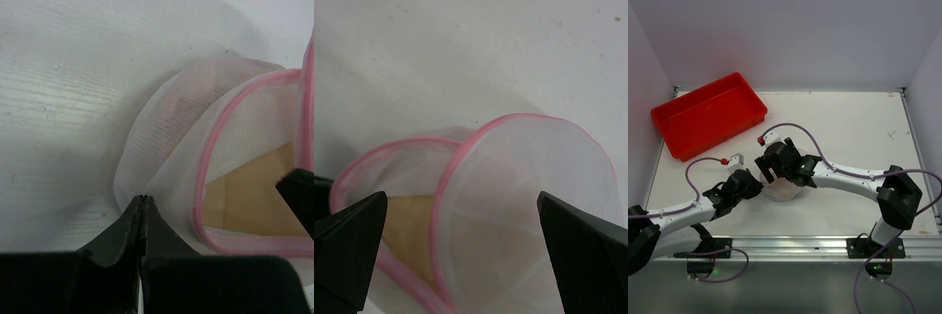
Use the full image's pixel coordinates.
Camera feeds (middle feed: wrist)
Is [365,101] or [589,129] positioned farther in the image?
[589,129]

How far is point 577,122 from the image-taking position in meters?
0.29

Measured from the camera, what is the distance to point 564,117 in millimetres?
285

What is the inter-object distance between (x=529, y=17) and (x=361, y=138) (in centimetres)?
21.9

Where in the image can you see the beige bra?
(408, 229)

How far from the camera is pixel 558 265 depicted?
11.7 cm

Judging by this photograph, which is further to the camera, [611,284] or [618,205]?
[618,205]

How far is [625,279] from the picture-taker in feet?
0.23

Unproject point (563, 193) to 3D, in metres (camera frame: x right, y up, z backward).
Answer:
(0.105, -0.041, -0.295)

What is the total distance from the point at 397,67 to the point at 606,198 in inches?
10.43

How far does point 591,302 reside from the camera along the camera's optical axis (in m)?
0.09

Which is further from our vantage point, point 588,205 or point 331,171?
point 588,205

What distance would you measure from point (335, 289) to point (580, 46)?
315 mm

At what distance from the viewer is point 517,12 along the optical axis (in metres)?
0.28

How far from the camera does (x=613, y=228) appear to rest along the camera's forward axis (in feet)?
0.31

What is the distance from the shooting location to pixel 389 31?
255mm

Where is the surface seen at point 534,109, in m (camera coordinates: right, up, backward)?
(0.068, 0.051, -0.280)

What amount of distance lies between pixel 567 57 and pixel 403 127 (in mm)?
195
